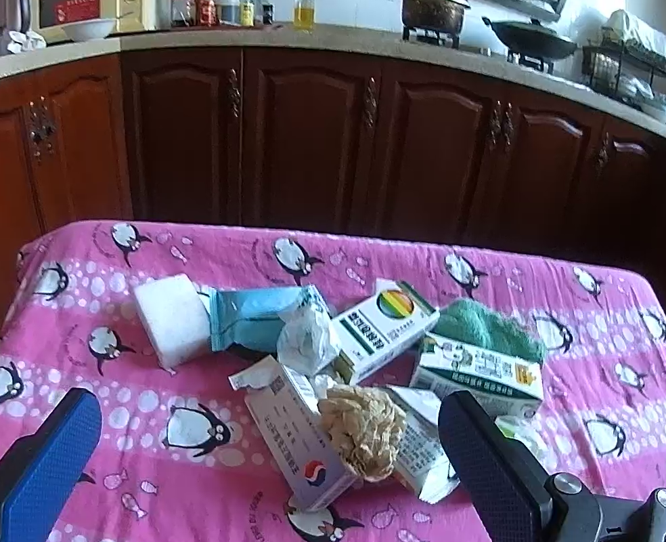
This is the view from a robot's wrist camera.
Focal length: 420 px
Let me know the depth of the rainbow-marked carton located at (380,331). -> Roughly 350 mm from the viewpoint.
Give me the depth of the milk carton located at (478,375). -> The milk carton located at (478,375) sits about 333 mm away.
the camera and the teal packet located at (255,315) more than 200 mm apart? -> Yep.
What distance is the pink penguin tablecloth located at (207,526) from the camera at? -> Looks like 229 mm.
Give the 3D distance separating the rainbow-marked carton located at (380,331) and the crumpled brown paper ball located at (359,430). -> I get 125 mm.
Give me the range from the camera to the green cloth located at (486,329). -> That's 376 mm.
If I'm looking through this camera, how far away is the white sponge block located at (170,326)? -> Approximately 348 mm.
